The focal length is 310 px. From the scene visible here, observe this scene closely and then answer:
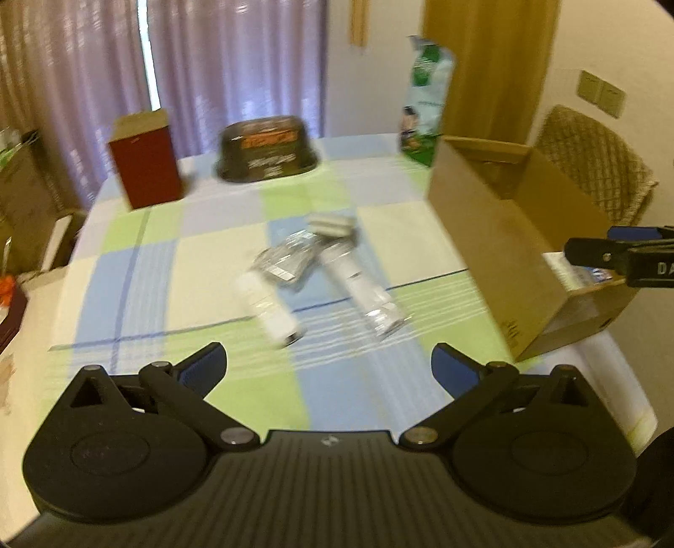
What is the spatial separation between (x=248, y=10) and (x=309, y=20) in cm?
27.4

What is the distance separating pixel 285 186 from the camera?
545 mm

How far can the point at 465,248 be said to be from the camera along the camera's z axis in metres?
0.419

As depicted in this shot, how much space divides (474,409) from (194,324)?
1.122ft

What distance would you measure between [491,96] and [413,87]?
1.204ft

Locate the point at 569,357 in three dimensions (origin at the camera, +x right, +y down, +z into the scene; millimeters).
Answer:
(319, 117, 317)

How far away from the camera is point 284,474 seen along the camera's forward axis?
1.93 inches

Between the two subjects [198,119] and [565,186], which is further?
[198,119]

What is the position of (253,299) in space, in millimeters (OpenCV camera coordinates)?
(-89, 36, 359)

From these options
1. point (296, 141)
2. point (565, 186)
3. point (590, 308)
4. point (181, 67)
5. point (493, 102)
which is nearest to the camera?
point (590, 308)

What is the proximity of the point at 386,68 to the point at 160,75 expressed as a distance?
39.86 inches

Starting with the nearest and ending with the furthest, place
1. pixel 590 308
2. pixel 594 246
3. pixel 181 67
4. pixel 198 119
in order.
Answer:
pixel 594 246 < pixel 590 308 < pixel 181 67 < pixel 198 119

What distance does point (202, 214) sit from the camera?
485mm

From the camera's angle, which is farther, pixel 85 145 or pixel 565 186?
pixel 85 145

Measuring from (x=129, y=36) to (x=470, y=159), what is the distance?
1405mm

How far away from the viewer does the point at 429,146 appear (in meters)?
0.585

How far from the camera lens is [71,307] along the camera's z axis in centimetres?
33.9

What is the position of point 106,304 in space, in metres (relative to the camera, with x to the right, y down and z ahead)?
(-0.307, 0.049, 0.351)

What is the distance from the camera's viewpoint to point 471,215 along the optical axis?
39.2 cm

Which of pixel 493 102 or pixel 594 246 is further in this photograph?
pixel 493 102

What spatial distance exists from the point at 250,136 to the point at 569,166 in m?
0.855

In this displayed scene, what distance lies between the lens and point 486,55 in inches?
24.48

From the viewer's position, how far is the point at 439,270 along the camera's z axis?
1.386ft
